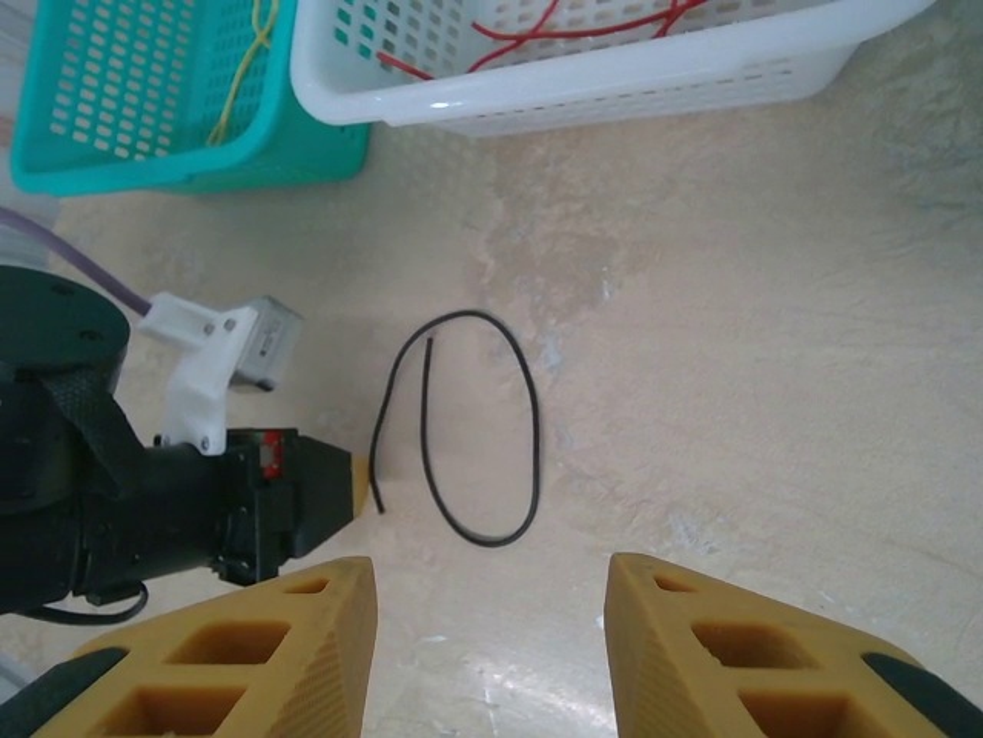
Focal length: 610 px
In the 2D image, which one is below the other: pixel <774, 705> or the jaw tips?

pixel <774, 705>

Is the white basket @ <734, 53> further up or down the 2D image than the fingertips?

up

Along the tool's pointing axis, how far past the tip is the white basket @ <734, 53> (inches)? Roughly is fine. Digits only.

6

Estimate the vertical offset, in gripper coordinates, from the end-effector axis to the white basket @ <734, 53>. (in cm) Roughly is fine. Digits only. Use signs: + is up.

8

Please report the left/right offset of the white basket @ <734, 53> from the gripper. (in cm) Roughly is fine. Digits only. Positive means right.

7

